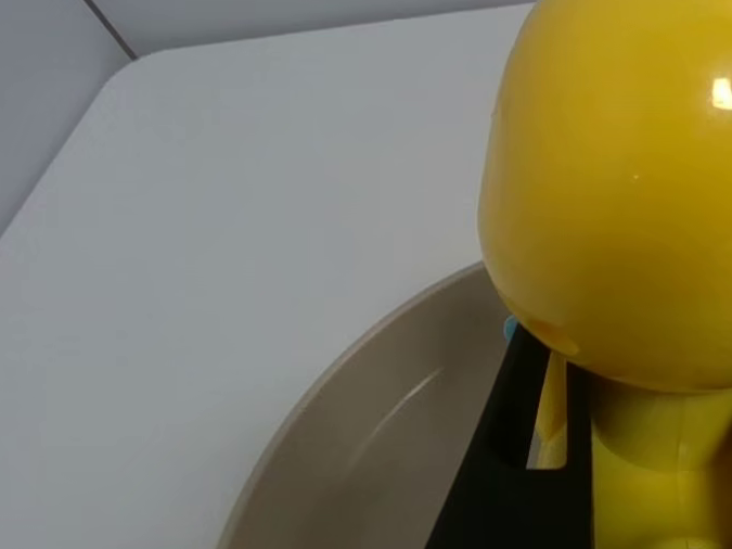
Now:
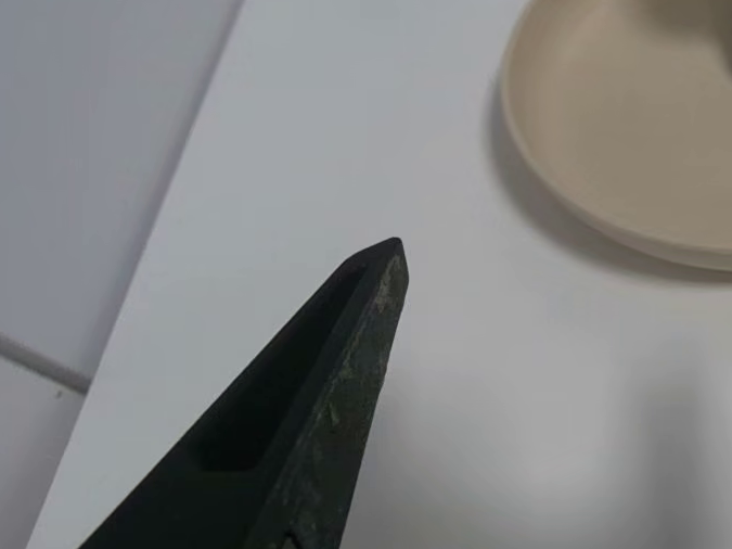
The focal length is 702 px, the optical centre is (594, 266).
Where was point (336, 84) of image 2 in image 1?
[50, 441]
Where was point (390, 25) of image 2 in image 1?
[152, 341]
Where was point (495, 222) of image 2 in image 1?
out of view
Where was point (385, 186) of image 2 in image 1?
out of view
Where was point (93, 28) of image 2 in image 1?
out of view
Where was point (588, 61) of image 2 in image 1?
[385, 483]
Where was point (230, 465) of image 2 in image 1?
on the gripper
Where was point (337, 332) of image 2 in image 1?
on the gripper
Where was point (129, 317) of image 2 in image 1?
out of view
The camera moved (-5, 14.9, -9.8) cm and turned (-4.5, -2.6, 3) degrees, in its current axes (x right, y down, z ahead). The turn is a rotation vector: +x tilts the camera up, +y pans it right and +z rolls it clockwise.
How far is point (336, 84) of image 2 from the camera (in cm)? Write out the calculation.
In image 1: (50, 441)
Lens distortion: too large to triangulate
Depth: about 36.5 cm
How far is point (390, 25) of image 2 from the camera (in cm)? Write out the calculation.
In image 1: (152, 341)
Lens distortion: small
Without the rotation = (152, 341) rotated by (4.5, 2.6, -3) degrees = (201, 306)
Disparity in y = 306 - 25 = 281 px
Pixels from centre = 306 - 266 = 40 px
Depth = (focal length * move down - pixels from centre * move ahead) / disparity = (702 * 14.9 - 40 * (-9.8)) / 281 = (10459.8 - (-392)) / 281 = 10851.8 / 281 = 38.6 cm
